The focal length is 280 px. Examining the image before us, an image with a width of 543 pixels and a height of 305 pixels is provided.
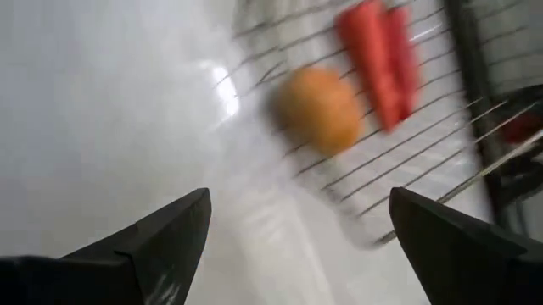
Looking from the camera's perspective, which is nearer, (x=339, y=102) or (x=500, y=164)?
(x=339, y=102)

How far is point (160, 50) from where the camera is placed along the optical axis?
247 millimetres

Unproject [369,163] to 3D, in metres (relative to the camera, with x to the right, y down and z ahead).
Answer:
(0.114, 0.011, 0.328)

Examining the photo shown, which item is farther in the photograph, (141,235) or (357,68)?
(357,68)

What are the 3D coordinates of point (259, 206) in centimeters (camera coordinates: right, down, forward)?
(-1.5, 5.5, 28.6)

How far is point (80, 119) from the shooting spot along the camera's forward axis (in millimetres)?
231

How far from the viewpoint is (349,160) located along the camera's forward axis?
0.32 m

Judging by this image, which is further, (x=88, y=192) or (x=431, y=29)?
(x=431, y=29)

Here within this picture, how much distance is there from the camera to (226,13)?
264mm

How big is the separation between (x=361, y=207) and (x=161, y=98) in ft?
0.82

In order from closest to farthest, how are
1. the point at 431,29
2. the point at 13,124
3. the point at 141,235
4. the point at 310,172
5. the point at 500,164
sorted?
1. the point at 141,235
2. the point at 13,124
3. the point at 310,172
4. the point at 431,29
5. the point at 500,164

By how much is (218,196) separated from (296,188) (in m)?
0.08

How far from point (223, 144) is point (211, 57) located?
0.08 meters

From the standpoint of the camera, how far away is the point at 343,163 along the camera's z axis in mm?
317

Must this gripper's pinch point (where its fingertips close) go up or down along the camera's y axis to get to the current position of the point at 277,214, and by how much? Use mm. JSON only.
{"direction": "down", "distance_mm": 47}

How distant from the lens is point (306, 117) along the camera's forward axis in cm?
25.0

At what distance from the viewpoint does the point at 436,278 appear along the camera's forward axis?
0.08 meters

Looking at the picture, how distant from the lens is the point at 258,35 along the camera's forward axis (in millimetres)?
275

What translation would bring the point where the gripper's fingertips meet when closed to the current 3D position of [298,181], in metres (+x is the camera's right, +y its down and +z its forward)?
(0.016, 0.012, 0.189)

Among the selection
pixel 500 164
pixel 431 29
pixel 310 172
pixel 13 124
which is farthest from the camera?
pixel 500 164

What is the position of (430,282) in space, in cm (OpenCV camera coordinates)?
(4.8, 3.9, 8.3)

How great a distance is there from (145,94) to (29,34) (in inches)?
3.72

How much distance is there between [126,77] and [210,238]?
0.17 metres

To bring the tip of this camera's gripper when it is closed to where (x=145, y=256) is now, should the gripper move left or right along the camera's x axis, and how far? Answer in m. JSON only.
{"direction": "left", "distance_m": 0.040}

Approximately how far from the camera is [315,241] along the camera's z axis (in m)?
0.31

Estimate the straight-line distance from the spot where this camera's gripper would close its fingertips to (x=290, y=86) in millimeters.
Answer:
161

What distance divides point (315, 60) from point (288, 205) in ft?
0.52
